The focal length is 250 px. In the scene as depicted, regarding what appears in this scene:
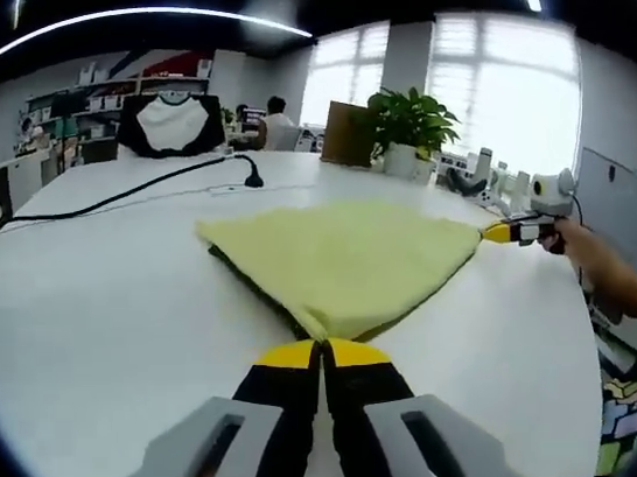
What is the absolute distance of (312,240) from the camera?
0.25m

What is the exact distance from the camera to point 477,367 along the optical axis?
0.12m

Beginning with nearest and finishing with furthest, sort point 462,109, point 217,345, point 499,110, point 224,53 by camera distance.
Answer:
point 217,345
point 499,110
point 462,109
point 224,53

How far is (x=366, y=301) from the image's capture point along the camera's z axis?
0.557ft

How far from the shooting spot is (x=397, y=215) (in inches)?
15.18

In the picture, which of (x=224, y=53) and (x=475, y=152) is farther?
(x=224, y=53)

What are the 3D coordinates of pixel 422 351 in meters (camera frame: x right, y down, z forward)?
(0.069, 0.076, 0.140)

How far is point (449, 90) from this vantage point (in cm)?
195.8

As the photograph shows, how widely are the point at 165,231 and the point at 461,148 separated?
258.0 cm

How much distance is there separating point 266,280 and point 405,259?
0.14 meters

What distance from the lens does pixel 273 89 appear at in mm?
4506

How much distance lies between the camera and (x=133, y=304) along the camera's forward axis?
0.442ft

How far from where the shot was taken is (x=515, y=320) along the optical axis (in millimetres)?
168

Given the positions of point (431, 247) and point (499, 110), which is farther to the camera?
point (499, 110)

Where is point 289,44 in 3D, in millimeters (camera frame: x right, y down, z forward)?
(-595, -3809, 3711)

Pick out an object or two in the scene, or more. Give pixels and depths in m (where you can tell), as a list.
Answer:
- pale-yellow folded cloth garment (333,259): 0.220 m
- white table (95,303)

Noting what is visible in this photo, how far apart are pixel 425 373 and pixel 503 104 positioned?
2.58 meters

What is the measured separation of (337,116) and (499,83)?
204.0cm
